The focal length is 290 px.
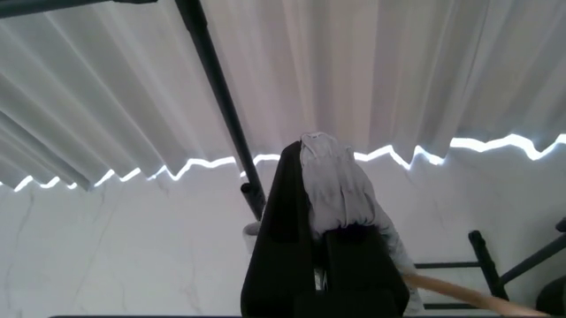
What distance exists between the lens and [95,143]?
4.841ft

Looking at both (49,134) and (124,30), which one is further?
(49,134)

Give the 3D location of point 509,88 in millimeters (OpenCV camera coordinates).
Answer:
(920, -288, 1133)

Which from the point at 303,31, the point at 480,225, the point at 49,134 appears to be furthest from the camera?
the point at 49,134

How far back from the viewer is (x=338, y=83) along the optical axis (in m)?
1.190

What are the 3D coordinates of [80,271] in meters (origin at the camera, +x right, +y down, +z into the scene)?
(-0.958, 0.533, 1.348)

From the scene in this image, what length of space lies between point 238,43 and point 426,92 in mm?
770

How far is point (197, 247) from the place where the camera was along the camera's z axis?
4.397 ft

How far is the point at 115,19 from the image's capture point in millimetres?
997

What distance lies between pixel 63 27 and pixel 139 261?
3.327 feet

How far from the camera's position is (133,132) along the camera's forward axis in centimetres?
142.6

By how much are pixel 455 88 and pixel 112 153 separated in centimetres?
167.9

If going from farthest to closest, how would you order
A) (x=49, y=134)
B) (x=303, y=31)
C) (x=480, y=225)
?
(x=49, y=134), (x=480, y=225), (x=303, y=31)

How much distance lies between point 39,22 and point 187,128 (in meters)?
0.673

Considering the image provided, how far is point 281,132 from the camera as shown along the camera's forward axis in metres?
1.423

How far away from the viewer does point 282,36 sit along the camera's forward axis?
1.033 metres

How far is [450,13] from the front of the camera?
35.67 inches

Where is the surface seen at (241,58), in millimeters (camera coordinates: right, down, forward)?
(-153, -400, 1121)

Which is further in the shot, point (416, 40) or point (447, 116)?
point (447, 116)

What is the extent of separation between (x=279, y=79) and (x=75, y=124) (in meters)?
1.018

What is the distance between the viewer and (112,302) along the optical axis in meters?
1.226

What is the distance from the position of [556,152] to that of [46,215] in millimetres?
2647
